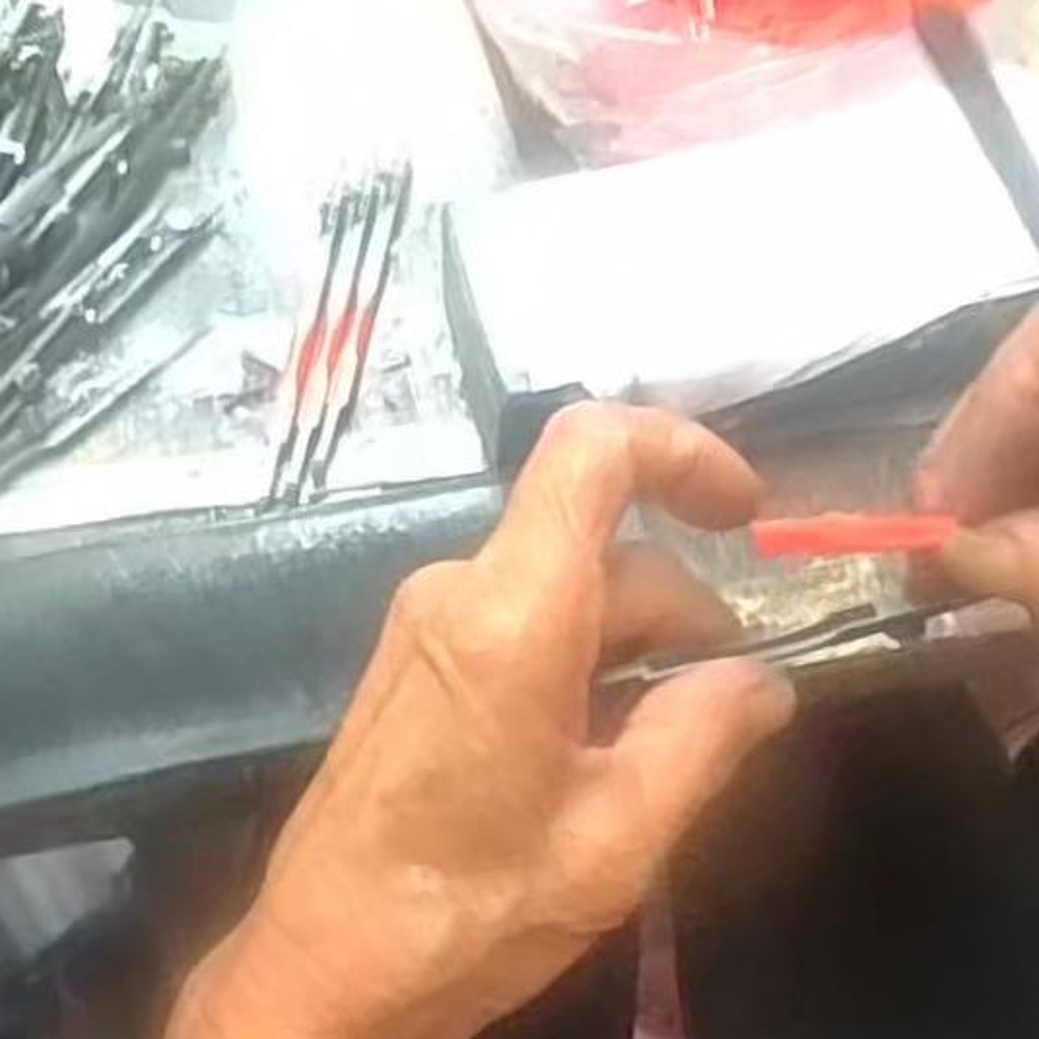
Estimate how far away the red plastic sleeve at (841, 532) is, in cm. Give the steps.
Endpoints: (750, 534), (958, 528)
Physical size ≈ 3.4 cm
Apparent size = √((958 - 750)² + (534 - 528)²) = 208 px
Focal length ≈ 1350 px
Depth = focal length × physical size / apparent size = 1350 × 3.4 / 208 = 22.1 cm
